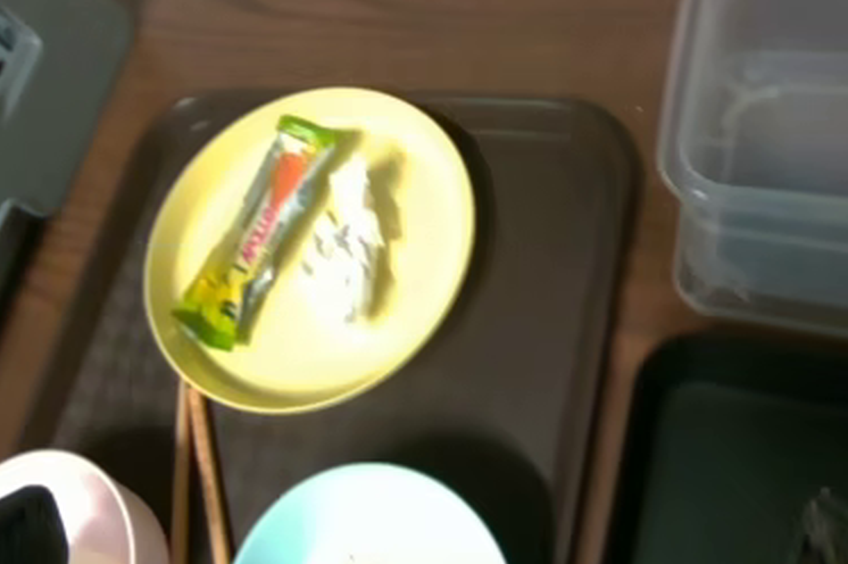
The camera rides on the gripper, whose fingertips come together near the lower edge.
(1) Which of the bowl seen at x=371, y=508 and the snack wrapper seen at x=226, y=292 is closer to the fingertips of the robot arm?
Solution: The bowl
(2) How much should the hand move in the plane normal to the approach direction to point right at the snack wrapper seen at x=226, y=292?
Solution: Left by 10.4 centimetres, down by 9.6 centimetres
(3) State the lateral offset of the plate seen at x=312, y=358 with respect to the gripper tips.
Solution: Left by 5.5 centimetres
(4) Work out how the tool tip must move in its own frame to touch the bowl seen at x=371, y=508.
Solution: Left by 2.1 centimetres, down by 14.6 centimetres, forward by 17.5 centimetres
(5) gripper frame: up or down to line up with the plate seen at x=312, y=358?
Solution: Down
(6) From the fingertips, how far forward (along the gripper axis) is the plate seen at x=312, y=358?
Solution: Approximately 25.2 centimetres
